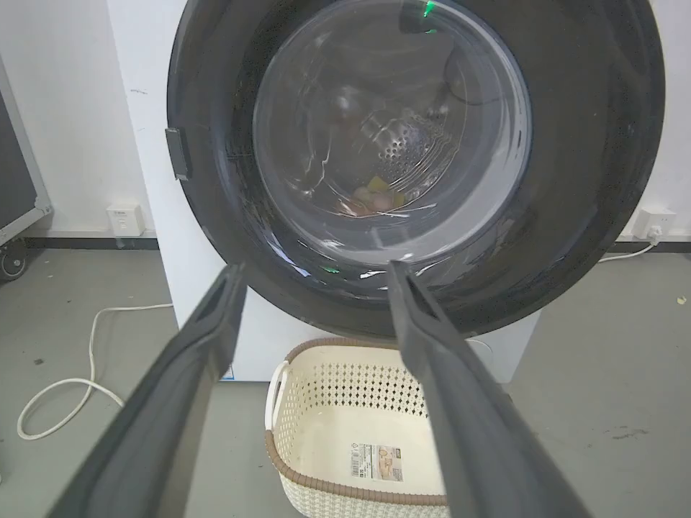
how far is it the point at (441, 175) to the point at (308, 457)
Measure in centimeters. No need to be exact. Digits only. 49
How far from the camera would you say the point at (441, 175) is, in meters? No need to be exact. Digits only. 0.49
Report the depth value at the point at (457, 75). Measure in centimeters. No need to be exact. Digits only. 43
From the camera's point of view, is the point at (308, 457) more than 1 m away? no
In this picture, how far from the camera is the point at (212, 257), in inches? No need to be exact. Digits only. 20
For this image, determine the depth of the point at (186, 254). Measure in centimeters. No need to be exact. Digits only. 51
